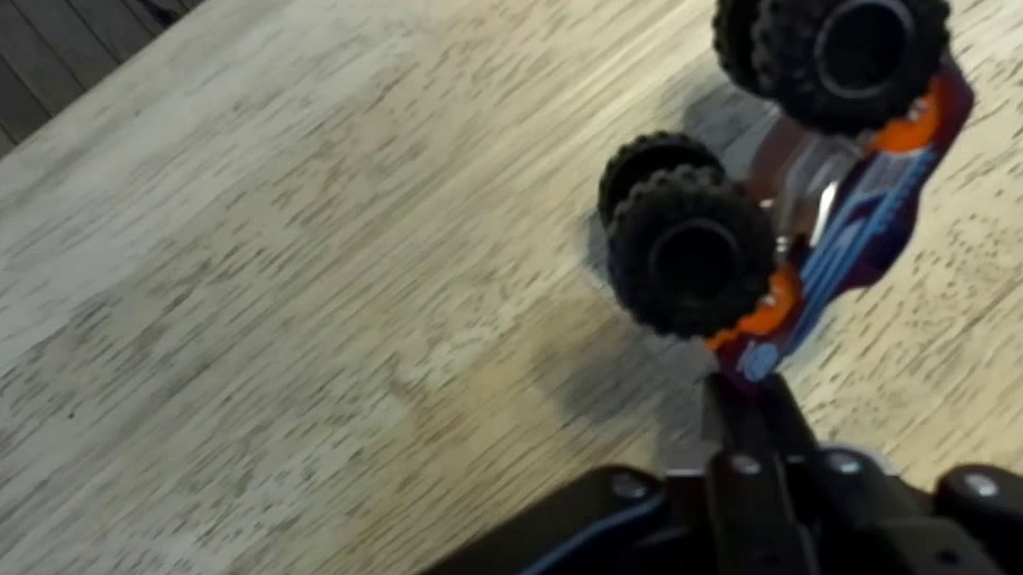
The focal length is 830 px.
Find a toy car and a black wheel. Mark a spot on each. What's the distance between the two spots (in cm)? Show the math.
Toy car: at (735, 253), depth ≈ 13.2 cm
Black wheel: at (690, 233), depth ≈ 13.2 cm
Gap in the image plane ≈ 0.8 cm
Depth gap = 13.2 - 13.2 = 0.0 cm
Total distance = √(gap in the image plane² + depth gap²) = √(0.8² + 0.0²) = 0.8 cm
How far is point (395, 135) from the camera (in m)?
0.188
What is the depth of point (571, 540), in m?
0.107
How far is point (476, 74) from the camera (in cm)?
18.9
